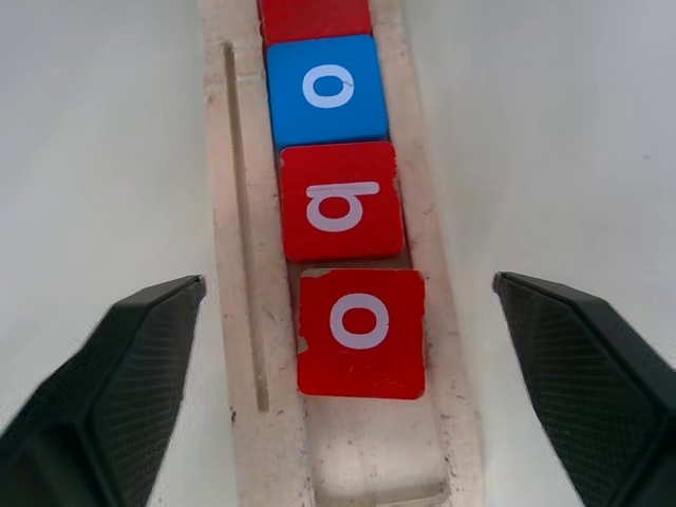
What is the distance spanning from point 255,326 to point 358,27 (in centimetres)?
9.1

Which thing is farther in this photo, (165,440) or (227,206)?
(227,206)

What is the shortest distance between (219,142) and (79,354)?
75mm

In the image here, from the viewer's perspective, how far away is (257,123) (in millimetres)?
121

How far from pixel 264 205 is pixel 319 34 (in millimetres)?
54

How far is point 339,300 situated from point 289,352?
20 mm

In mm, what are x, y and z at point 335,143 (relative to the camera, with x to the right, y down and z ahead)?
(1, -30, 115)

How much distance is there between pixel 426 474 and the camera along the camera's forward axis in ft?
0.337

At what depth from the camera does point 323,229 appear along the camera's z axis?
4.21 inches

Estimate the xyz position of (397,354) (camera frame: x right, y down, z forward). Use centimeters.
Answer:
(1.5, 2.3, 9.7)

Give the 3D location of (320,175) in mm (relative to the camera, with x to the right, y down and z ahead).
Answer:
(-3, -20, 110)

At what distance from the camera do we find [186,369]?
0.089 metres

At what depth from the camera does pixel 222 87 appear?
0.406 ft

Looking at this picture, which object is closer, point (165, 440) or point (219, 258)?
point (165, 440)

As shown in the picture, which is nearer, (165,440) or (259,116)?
(165,440)

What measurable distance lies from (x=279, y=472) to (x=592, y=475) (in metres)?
0.067

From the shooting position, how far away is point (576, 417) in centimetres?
7.1

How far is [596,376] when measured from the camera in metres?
0.065

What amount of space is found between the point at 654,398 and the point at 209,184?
0.108 metres

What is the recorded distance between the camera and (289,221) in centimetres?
10.8

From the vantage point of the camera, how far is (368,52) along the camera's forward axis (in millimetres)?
119
